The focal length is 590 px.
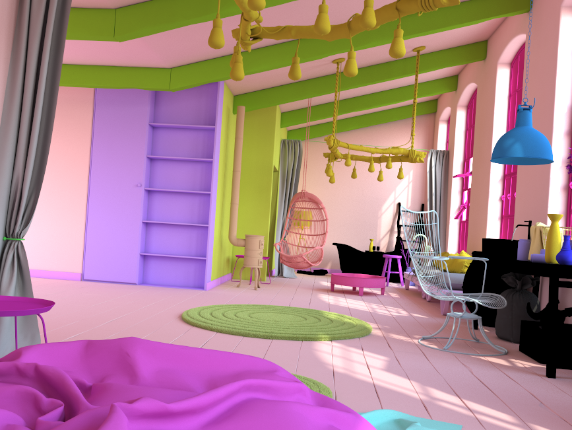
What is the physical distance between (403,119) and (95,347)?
12.3 meters

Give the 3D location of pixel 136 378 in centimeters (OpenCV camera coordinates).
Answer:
(-51, 56, 199)

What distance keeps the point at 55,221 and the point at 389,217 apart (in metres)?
7.68

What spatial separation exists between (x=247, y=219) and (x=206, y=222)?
199 centimetres

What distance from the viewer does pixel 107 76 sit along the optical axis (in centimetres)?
764

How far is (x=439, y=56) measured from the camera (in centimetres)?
938

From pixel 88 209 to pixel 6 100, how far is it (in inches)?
190

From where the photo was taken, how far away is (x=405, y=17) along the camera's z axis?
7413 mm

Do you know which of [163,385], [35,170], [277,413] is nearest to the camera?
[277,413]

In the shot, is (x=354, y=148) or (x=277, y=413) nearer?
(x=277, y=413)

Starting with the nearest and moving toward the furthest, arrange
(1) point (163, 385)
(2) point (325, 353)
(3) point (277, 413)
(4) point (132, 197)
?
(3) point (277, 413) < (1) point (163, 385) < (2) point (325, 353) < (4) point (132, 197)

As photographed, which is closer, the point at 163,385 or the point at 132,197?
the point at 163,385

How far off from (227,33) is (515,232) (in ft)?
13.9

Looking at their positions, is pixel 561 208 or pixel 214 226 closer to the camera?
pixel 561 208

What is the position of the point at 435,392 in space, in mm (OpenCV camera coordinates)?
(924, 1093, 3630)

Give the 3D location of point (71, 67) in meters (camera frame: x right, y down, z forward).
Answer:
(-2.84, -1.95, 7.68)

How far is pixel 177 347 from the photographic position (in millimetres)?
2124

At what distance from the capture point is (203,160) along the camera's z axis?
8380 mm

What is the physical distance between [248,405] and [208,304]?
5.15 m

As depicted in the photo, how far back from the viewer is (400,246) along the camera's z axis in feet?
43.2

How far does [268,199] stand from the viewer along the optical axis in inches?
412

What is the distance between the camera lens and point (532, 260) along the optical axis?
5.06m

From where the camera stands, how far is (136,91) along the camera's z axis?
8407 millimetres
